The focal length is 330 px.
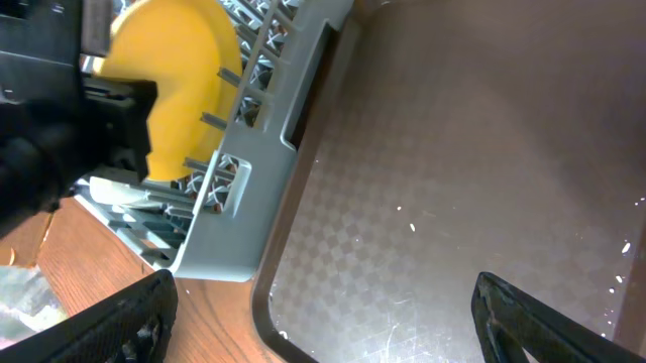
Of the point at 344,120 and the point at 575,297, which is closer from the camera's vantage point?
the point at 575,297

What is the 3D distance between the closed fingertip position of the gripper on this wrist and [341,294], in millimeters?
229

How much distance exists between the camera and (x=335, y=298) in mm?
313

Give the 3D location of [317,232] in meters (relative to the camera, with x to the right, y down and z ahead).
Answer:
(-0.003, 0.055, 0.343)

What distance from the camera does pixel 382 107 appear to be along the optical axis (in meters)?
0.335

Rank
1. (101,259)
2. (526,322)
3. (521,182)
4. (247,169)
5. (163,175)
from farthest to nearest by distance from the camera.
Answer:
(101,259) > (247,169) > (163,175) > (521,182) > (526,322)

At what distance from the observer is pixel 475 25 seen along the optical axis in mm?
299

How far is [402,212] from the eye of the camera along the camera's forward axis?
29.6 centimetres

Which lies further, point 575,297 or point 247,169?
point 247,169

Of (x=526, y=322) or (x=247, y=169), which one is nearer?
(x=526, y=322)

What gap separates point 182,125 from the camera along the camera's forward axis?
30.4 cm

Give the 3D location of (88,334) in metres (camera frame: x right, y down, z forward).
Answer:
(-0.043, 0.029, 0.061)

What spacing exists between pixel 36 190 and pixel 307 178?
0.237 meters

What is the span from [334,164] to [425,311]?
0.543 feet

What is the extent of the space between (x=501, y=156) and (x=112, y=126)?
0.935 ft

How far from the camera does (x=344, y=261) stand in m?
0.317

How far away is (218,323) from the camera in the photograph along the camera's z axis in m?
0.398

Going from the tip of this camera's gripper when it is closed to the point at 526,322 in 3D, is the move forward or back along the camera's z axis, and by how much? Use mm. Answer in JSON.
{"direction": "back", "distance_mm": 24}

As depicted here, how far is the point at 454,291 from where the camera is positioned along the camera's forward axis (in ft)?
0.844

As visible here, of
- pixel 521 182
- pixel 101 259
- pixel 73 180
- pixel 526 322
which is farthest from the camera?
pixel 101 259

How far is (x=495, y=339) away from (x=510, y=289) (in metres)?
0.015

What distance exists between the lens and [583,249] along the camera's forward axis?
0.219m

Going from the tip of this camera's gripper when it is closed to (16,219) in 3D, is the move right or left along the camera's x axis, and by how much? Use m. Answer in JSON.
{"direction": "left", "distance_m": 0.156}

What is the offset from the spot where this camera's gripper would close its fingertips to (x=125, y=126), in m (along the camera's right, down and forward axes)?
(-0.125, -0.069, 0.115)

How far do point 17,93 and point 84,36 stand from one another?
2.15 inches

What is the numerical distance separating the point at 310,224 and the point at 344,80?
0.546 feet

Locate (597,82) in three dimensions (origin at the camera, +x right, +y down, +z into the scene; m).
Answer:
(0.203, -0.072, 0.238)
